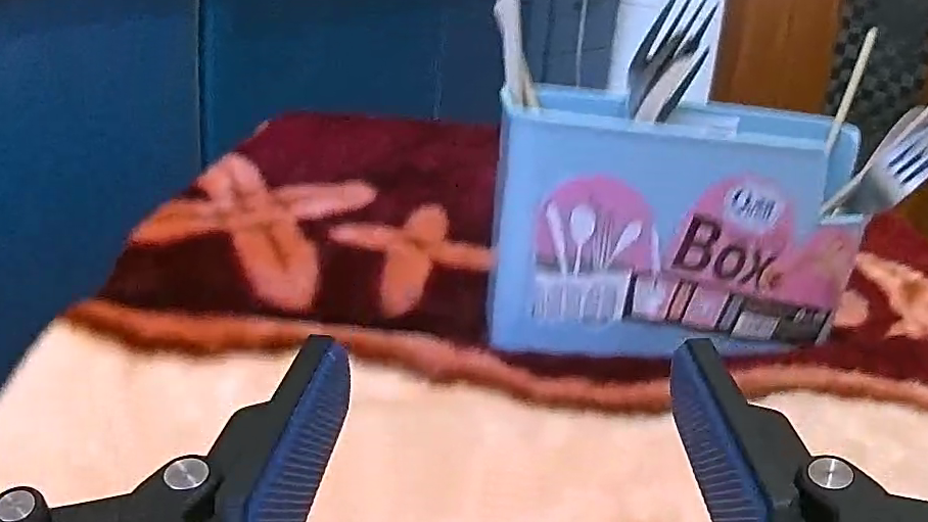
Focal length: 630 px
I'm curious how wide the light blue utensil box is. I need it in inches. About 4.9 in, judging by the image.
